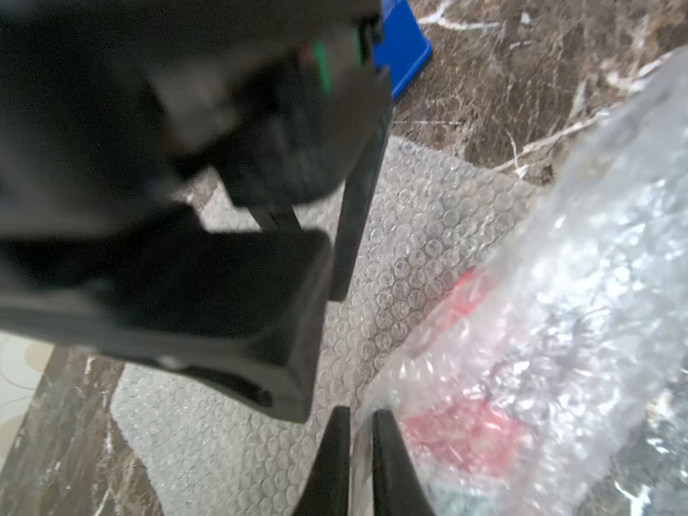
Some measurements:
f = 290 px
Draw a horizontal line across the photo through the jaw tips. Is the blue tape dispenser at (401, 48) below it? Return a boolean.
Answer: False.
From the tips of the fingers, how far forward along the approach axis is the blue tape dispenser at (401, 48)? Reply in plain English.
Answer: Looking down the gripper's axis, the fingertips are behind the blue tape dispenser at (401, 48) by 15.1 cm.
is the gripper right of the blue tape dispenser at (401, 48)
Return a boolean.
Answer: false
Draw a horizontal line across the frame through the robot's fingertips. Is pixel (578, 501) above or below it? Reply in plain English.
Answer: In the frame, pixel (578, 501) is below the robot's fingertips.
